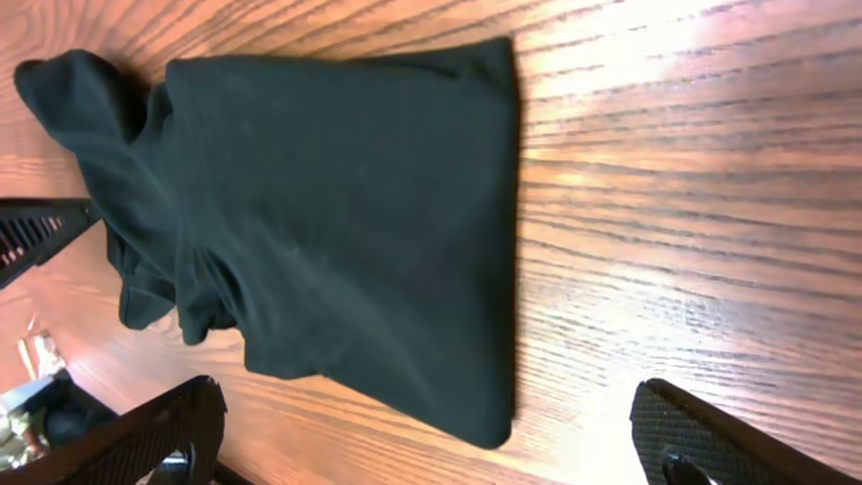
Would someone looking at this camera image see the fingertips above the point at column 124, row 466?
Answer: Yes
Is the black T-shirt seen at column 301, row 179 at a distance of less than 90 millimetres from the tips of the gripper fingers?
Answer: No
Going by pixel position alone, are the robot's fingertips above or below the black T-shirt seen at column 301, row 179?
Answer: Below
